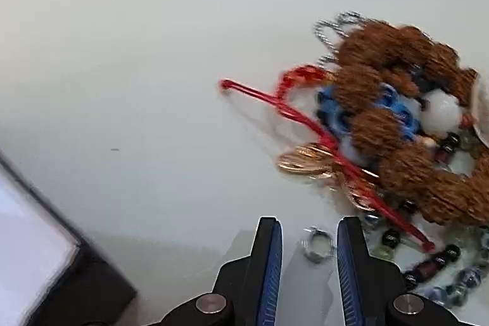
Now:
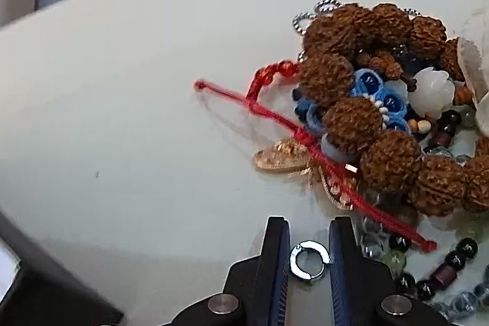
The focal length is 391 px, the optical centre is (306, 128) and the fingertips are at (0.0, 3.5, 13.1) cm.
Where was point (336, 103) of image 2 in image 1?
[365, 110]
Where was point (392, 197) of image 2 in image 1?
[398, 201]
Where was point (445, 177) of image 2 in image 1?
[452, 190]
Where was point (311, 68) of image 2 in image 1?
[348, 75]
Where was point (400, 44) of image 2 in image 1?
[417, 65]
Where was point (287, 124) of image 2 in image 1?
[312, 126]
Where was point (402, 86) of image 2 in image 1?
[414, 104]
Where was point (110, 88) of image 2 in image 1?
[131, 67]
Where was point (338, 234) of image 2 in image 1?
[348, 234]
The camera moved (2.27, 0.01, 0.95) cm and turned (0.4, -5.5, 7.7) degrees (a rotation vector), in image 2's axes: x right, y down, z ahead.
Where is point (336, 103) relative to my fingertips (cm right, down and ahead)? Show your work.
In image 1: (365, 110)
Lens distortion: small
Corrected for the turn = (365, 110) rotated by (-0.4, 5.5, -7.7) degrees = (401, 102)
Disparity in x = 401 − 336 = 65 px
Pixels from centre = 401 − 306 = 95 px
Depth = (focal length × move right − pixels from centre × move ahead) / disparity = (391 × 2.27 − 95 × 0.95) / 65 = (887.57 − 90.25) / 65 = 797.32 / 65 = 12.3 cm
Right of the camera = (x − centre x) × depth / focal length = (336 − 306) × 12.3 / 391 = 0.9 cm
Down from the camera = (y − centre y) × depth / focal length = (103 − 128) × 12.3 / 391 = -0.8 cm
From the fingertips = (right, down, depth) − fingertips = (0.9, -0.8, 12.3) − (0.0, 3.5, 13.1) = (0.9, -4.3, -0.8) cm
Between the fingers? no
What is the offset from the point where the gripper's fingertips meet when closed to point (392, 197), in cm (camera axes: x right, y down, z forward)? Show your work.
In image 1: (398, 201)
Lens distortion: small
Corrected for the turn = (398, 201) rotated by (-0.4, 5.5, -7.7) degrees = (448, 190)
Disparity in x = 448 − 392 = 56 px
Pixels from centre = 448 − 306 = 142 px
Depth = (focal length × move right − pixels from centre × move ahead) / disparity = (391 × 2.27 − 142 × 0.95) / 56 = (887.57 − 134.9) / 56 = 752.67 / 56 = 13.4 cm
Right of the camera = (x − centre x) × depth / focal length = (392 − 306) × 13.4 / 391 = 2.9 cm
Down from the camera = (y − centre y) × depth / focal length = (197 − 128) × 13.4 / 391 = 2.4 cm
From the fingertips = (right, down, depth) − fingertips = (2.9, 2.4, 13.4) − (0.0, 3.5, 13.1) = (2.9, -1.1, 0.3) cm
Between the fingers? maybe
